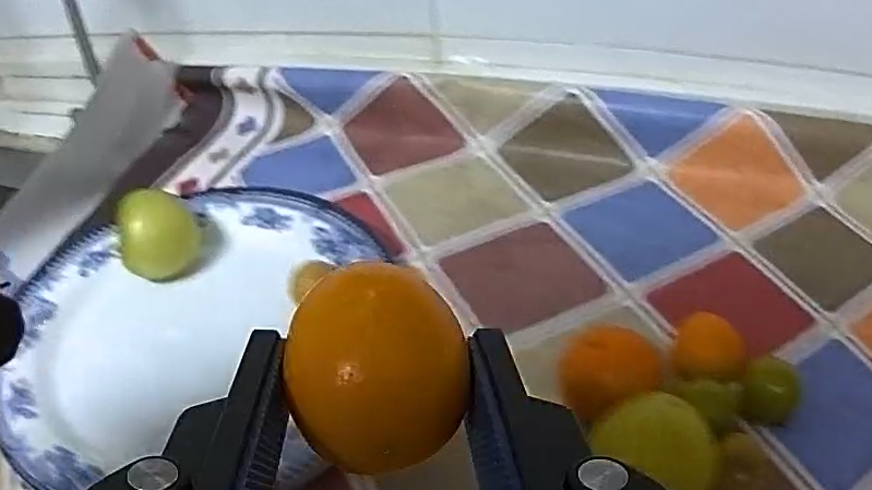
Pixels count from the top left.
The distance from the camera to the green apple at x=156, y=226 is 342 mm.
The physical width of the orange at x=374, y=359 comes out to 30 mm.
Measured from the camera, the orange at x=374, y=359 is 98 mm away.
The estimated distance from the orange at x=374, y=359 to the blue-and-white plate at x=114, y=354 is 265 mm.
